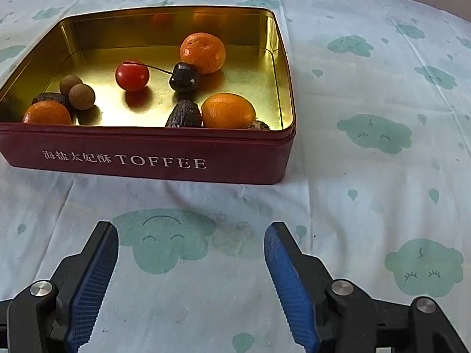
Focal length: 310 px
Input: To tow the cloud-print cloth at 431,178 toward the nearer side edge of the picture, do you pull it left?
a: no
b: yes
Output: a
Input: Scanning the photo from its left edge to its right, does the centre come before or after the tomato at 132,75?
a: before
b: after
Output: b
